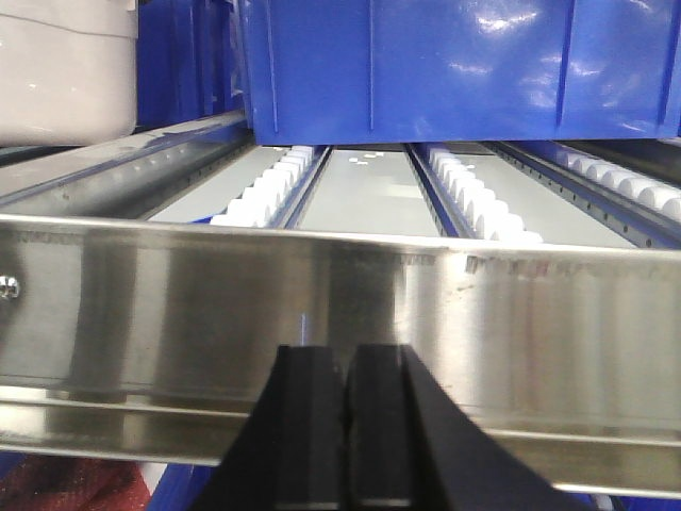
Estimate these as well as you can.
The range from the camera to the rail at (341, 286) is 0.176 m.
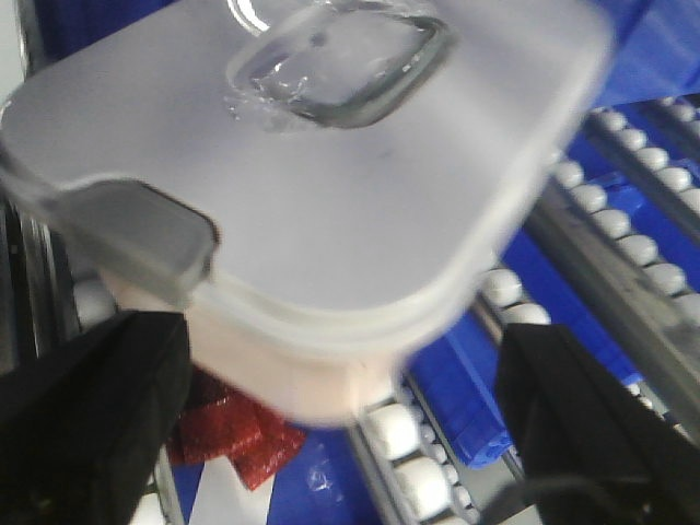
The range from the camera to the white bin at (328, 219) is 0.203 m.
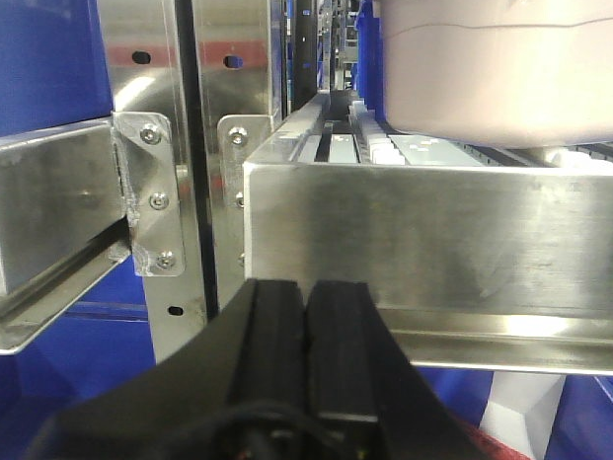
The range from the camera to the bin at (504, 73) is 0.385 m.
